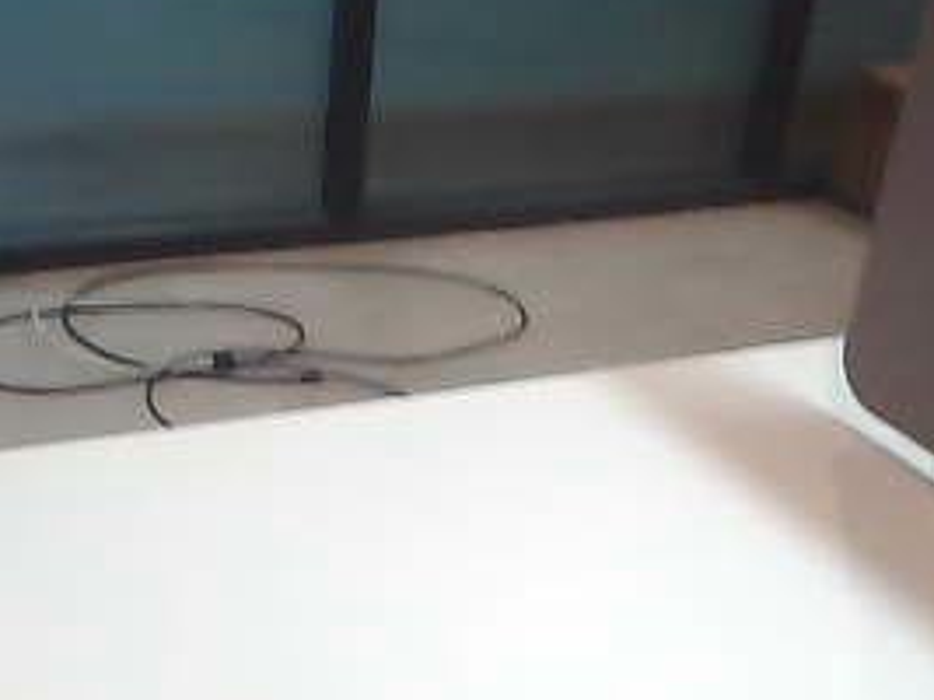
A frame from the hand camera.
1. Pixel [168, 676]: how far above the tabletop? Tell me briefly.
Its height is 0 millimeters.
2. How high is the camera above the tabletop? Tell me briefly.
It's 379 millimeters up.
